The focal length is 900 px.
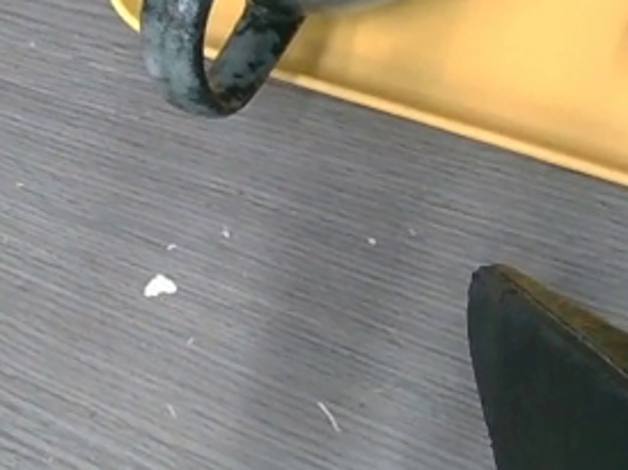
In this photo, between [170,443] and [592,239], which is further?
[170,443]

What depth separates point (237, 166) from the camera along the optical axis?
0.274 m

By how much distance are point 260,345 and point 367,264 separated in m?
0.040

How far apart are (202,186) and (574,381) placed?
7.23 inches

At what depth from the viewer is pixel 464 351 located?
25.1 cm

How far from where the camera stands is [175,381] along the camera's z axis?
274 millimetres

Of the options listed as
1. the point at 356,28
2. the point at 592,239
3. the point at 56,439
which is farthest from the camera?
the point at 56,439

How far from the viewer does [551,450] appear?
4.58 inches

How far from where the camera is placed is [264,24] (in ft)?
0.798

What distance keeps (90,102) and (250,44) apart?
7.6 centimetres

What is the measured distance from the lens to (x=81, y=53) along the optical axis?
29.3cm

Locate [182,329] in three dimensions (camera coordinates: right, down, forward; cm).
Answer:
(-4.0, 2.8, 27.5)

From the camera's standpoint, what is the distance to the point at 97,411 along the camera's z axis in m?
0.281

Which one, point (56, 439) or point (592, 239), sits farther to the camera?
point (56, 439)

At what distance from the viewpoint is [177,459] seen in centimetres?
27.2

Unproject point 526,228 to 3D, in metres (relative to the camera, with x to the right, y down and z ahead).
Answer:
(0.056, -0.002, 0.249)

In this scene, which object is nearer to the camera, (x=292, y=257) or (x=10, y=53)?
(x=292, y=257)

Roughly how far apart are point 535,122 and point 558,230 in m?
0.029

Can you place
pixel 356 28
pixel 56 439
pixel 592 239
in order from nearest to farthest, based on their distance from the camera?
pixel 592 239, pixel 356 28, pixel 56 439

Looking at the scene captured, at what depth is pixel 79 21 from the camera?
29.5 cm

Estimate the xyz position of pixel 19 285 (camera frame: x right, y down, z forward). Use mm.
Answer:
(-98, 17, 293)

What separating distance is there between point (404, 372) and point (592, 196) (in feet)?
0.227
